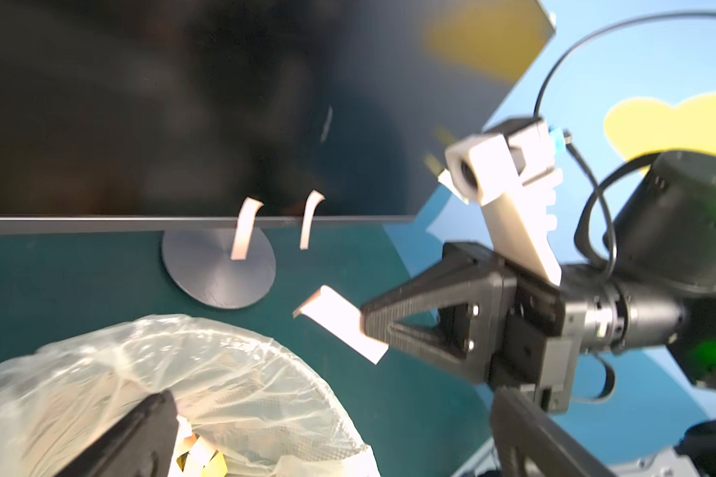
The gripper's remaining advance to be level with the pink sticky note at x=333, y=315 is 80 millimetres.
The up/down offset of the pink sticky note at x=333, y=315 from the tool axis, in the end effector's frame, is 47 millimetres down.
